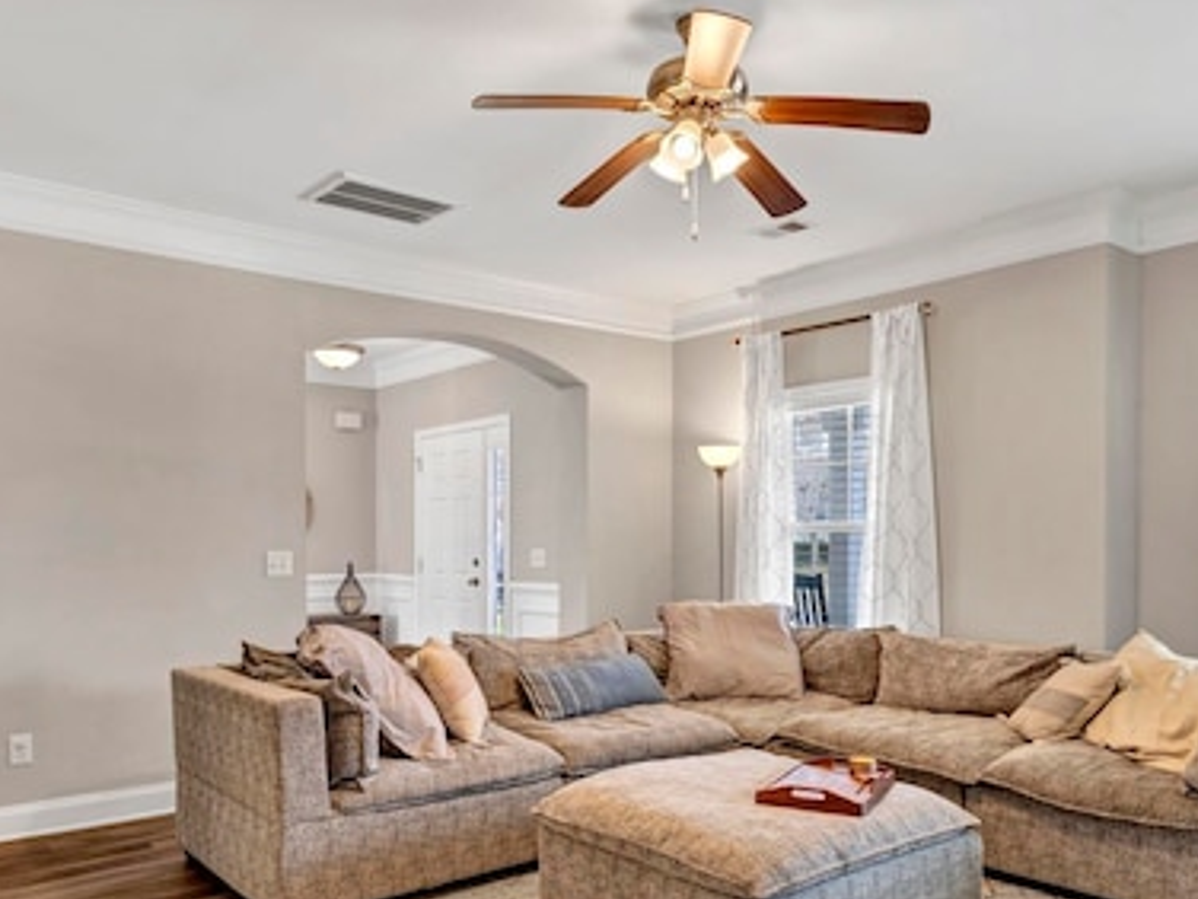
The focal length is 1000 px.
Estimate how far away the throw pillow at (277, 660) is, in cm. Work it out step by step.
Opposite edges: (240, 657), (313, 671)
Real size ≈ 27.2 cm
Size in the image = √((313 − 240)² + (671 − 657)²) = 74 px
Distance from the camera = focal length × real size / size in the image = 1000 × 27.2 / 74 = 367.6 cm
